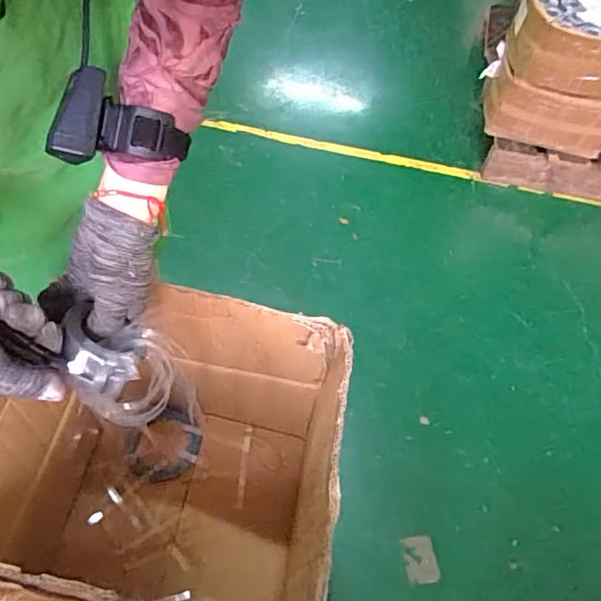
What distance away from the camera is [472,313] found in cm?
140.5

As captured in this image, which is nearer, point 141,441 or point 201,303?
point 201,303

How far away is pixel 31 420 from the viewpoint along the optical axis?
0.55 meters

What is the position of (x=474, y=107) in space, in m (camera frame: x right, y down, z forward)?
(0.559, -0.631, 1.847)

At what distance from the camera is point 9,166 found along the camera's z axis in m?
0.50

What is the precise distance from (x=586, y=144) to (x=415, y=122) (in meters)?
0.50

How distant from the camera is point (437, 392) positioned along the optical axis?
1.27 meters

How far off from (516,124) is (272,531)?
1295mm

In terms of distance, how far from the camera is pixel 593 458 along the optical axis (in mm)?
1242

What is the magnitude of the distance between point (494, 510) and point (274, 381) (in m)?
0.69

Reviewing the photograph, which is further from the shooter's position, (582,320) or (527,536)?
(582,320)

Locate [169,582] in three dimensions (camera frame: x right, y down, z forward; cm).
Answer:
(-16.2, 34.3, 67.6)

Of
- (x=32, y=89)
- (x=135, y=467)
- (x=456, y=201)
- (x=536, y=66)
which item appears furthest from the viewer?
(x=456, y=201)

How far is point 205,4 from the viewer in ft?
1.24

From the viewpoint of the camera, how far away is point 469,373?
1.31m

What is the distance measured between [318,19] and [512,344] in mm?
1332

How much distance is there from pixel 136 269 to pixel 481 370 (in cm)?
105.8

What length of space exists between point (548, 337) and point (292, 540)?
0.96 meters

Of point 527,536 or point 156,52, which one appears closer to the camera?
point 156,52

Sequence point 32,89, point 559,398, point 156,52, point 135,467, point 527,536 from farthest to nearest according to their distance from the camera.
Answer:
point 559,398
point 527,536
point 135,467
point 32,89
point 156,52

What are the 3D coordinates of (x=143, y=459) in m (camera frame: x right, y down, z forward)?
(-0.221, 0.221, 0.763)

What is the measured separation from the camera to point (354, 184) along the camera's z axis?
5.123 ft

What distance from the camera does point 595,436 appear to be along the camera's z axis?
1.27 metres
